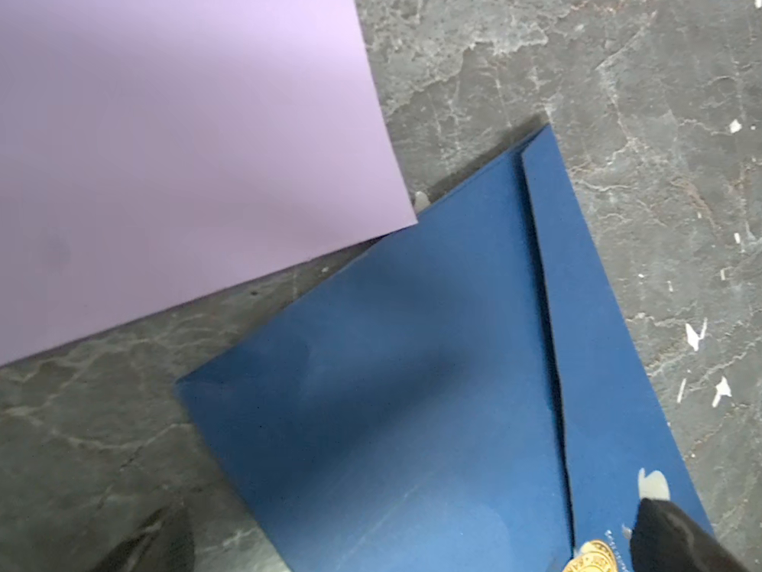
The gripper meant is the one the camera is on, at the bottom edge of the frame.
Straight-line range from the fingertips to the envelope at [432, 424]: 31 mm.
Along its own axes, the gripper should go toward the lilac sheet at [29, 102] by 66 mm left and 69 mm up.
